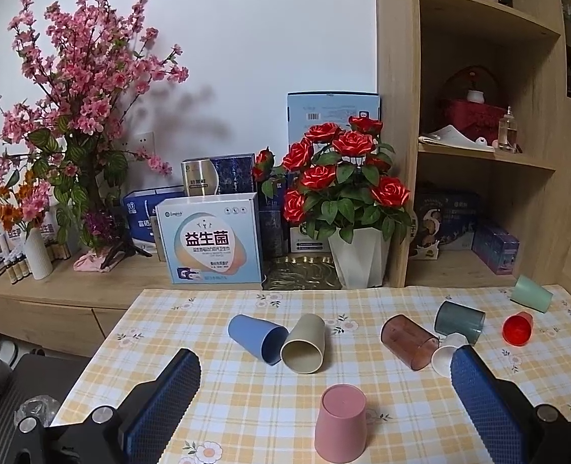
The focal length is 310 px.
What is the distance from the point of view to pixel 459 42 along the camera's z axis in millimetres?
771

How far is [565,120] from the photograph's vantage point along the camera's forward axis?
52.1cm

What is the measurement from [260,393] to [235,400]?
4.5cm

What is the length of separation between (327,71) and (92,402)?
42.14 inches

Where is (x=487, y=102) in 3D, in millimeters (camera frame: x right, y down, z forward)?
(630, -438, 784)

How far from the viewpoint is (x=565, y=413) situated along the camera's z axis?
29.2 centimetres

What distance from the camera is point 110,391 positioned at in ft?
1.499

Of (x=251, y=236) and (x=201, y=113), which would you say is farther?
(x=201, y=113)

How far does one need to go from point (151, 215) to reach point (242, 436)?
844mm

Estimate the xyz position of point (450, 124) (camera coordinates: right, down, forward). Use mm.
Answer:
(474, -329, 787)

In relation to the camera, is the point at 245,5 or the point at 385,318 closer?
the point at 385,318

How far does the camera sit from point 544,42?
50.7cm

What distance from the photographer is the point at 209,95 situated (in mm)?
971

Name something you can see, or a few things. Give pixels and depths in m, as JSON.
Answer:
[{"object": "pink plastic cup", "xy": [342, 423], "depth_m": 0.301}]

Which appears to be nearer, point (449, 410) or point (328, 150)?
point (449, 410)

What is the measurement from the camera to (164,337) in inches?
24.13

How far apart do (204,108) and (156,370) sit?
2.723 ft

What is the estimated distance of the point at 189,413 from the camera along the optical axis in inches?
16.68
